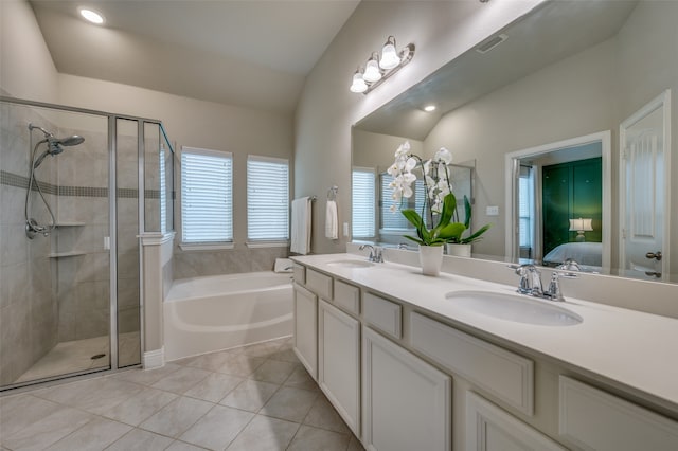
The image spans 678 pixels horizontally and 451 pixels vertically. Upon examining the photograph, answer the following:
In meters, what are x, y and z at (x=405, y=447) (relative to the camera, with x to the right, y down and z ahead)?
(0.24, 0.80, 0.98)

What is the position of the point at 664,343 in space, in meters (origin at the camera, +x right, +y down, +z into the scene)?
(0.72, 0.26, 0.60)

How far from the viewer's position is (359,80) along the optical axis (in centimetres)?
211

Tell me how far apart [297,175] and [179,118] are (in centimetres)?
149

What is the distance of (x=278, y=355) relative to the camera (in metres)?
2.35

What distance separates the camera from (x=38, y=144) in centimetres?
213

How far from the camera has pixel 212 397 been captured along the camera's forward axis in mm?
1771

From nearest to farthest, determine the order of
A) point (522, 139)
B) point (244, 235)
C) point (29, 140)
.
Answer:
1. point (522, 139)
2. point (29, 140)
3. point (244, 235)

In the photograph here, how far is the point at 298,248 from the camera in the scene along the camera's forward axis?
329 cm

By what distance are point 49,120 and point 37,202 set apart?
0.67 m

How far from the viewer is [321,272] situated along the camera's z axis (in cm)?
162

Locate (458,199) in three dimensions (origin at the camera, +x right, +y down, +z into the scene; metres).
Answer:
(0.63, -0.14, 1.42)

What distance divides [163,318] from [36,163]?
5.15 ft

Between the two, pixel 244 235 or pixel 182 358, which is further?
pixel 244 235

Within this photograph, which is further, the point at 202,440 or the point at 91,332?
the point at 91,332

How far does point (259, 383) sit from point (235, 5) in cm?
305

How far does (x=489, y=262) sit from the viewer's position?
125 centimetres

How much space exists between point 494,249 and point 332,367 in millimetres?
1065

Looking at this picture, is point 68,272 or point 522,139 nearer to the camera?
point 522,139

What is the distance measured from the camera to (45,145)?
2166 mm

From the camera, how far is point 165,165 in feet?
8.78

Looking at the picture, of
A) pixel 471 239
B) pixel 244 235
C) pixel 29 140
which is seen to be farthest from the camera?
pixel 244 235

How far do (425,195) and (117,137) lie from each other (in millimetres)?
2416
